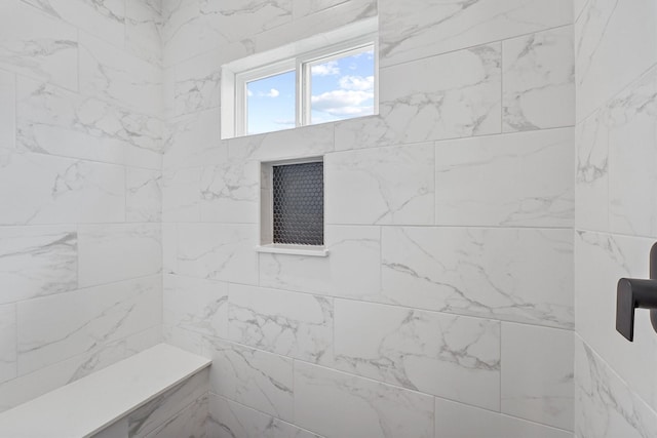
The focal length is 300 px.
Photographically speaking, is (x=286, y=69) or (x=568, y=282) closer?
(x=568, y=282)

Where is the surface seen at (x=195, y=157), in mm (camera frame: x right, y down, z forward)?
(-728, -337, 1623)

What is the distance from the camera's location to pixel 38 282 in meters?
1.25

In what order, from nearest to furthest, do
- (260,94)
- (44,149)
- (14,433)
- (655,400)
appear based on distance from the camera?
(655,400)
(14,433)
(44,149)
(260,94)

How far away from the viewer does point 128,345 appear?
5.19 ft

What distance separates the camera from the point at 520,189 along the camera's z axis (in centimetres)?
93

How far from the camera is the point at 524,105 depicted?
3.03 ft

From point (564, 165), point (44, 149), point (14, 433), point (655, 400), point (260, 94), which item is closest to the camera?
point (655, 400)

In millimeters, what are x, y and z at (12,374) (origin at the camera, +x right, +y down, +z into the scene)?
(-1249, 618, 1173)

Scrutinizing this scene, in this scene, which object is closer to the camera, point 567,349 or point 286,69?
point 567,349

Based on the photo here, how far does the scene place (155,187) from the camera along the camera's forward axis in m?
1.71

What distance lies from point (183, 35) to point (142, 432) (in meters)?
1.99

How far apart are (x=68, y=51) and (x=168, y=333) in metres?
1.50

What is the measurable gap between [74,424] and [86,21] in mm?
1744

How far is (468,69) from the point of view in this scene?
99cm

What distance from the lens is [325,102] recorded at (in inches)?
55.3

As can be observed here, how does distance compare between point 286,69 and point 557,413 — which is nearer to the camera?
point 557,413

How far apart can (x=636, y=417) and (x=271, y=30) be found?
5.68ft

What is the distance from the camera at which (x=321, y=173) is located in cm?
135

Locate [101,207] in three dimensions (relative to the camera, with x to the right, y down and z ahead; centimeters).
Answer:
(-112, -6, 146)

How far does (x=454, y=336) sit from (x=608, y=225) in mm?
561

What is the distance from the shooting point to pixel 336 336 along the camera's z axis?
1227 mm

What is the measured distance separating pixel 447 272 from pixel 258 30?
1.38 m
